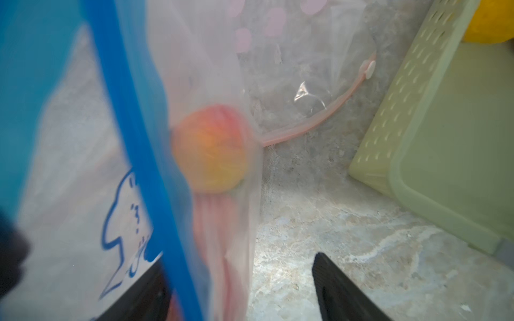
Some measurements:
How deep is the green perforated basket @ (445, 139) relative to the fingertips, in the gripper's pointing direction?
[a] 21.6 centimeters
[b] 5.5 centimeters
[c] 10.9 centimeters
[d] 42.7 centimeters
[c] 10.9 centimeters
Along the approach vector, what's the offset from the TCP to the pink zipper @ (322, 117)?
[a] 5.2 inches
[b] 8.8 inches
[a] 5.2 inches
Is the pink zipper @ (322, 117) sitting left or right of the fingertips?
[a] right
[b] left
[a] right
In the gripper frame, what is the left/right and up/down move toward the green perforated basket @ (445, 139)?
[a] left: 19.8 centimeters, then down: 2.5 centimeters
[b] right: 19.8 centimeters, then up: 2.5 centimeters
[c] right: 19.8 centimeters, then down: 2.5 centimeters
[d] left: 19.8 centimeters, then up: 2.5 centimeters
[b] right: 19.8 centimeters, then up: 2.5 centimeters
